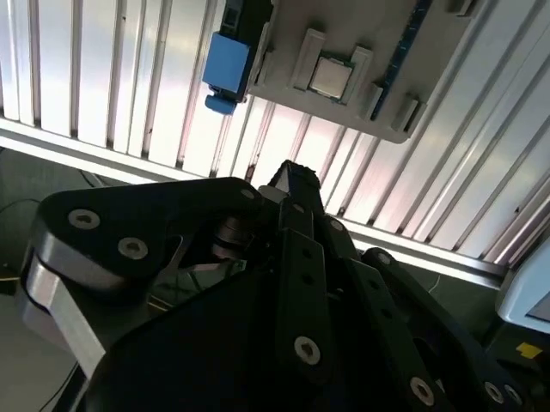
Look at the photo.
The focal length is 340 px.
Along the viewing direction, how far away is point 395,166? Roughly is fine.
I'd estimate 38 cm.
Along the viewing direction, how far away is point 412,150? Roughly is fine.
I'd estimate 37 cm.
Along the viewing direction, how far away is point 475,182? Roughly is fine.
I'd estimate 39 cm.
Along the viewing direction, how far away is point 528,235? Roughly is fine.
I'd estimate 42 cm.
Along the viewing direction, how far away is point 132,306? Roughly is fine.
I'd estimate 7 cm.
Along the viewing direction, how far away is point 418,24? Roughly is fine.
I'd estimate 29 cm.
